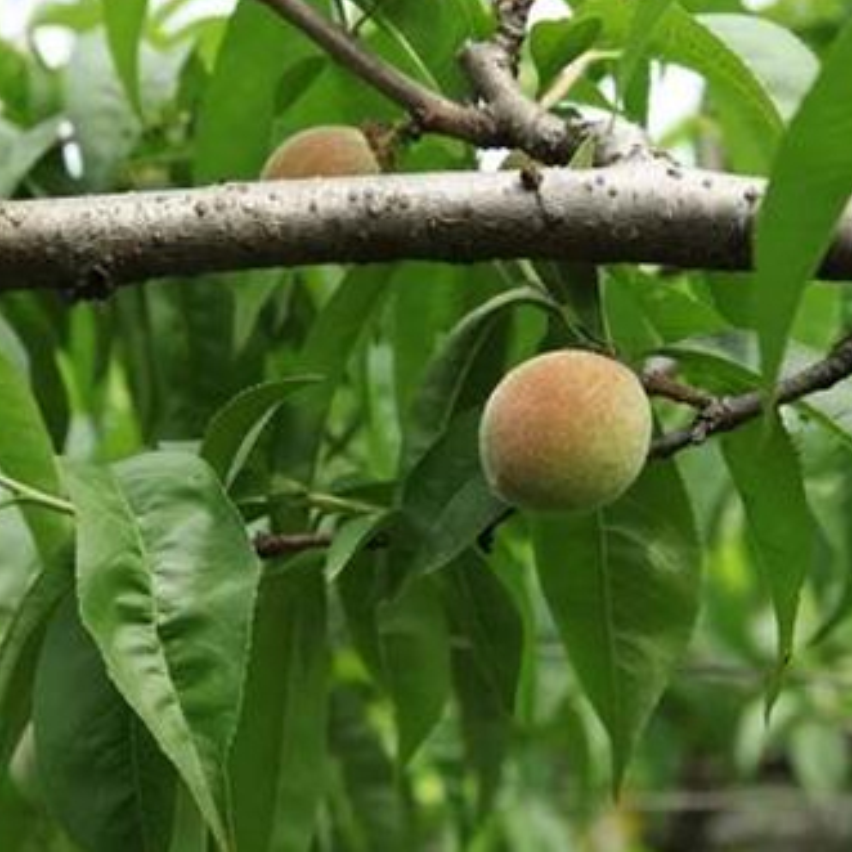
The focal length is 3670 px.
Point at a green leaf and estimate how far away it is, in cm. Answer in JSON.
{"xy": [624, 598], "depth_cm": 91.9}
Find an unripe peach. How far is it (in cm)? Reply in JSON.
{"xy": [564, 431], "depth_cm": 82.4}
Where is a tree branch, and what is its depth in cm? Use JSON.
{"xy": [817, 374], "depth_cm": 82.8}
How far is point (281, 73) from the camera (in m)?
1.004
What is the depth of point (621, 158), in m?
0.864
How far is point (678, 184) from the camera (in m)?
0.841
